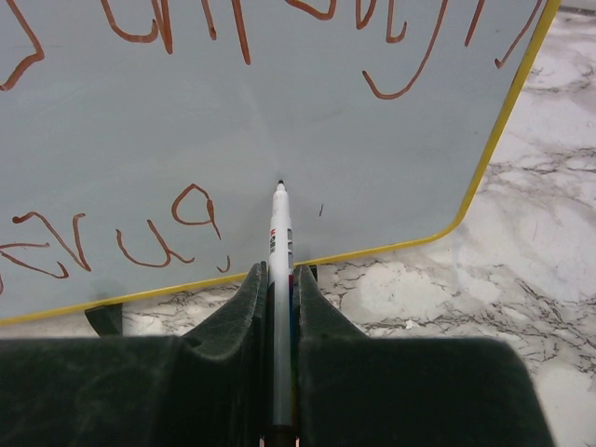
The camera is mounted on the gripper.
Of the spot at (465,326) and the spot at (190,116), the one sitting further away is the spot at (465,326).
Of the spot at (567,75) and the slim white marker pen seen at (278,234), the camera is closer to the slim white marker pen seen at (278,234).
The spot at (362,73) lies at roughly 158 millimetres from the camera.
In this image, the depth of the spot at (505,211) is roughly 303 millimetres.
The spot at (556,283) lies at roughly 277 millimetres from the camera.
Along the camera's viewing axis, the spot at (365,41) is 148 millimetres out.
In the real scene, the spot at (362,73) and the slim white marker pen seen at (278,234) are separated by 79 millimetres, point to point.
